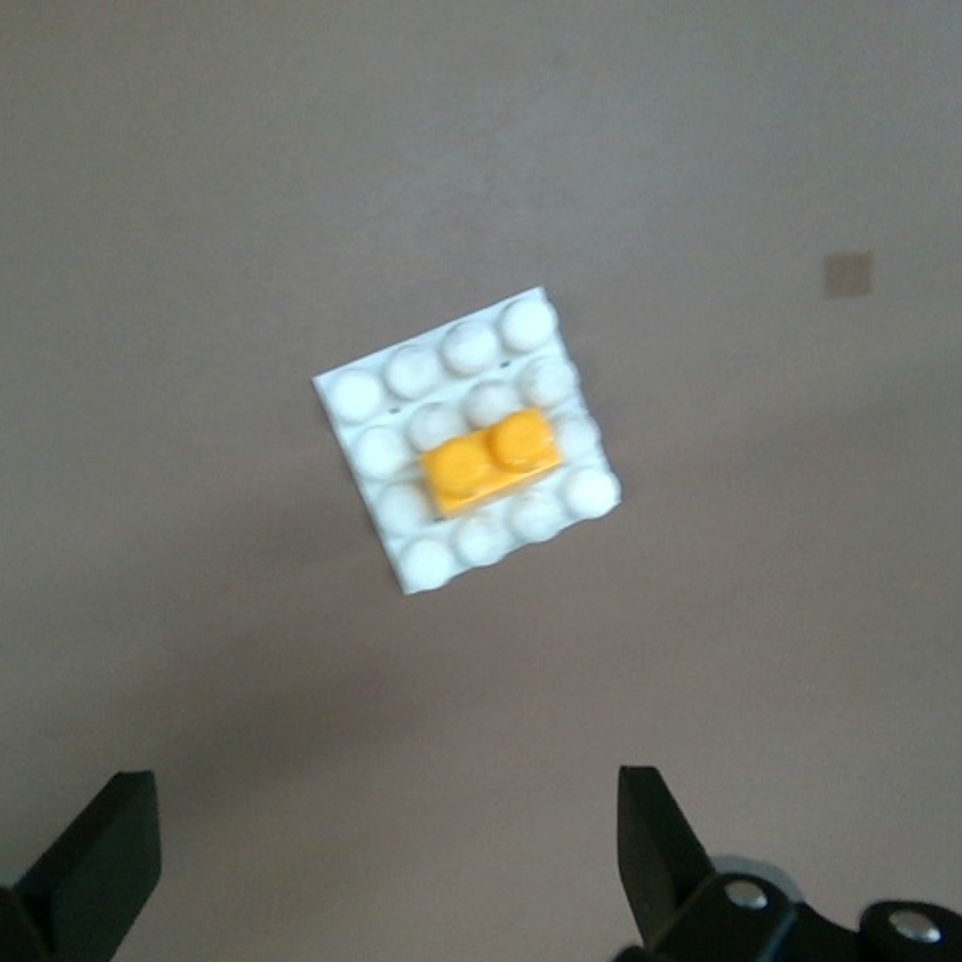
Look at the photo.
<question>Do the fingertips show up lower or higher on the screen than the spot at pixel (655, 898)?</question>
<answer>Higher.</answer>
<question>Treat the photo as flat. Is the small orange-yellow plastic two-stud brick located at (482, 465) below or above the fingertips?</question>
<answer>Above.</answer>
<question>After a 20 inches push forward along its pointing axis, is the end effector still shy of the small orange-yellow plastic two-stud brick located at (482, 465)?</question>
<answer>No.</answer>
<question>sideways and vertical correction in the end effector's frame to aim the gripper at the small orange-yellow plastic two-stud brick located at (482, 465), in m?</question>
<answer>Right by 0.029 meters, up by 0.056 meters.</answer>
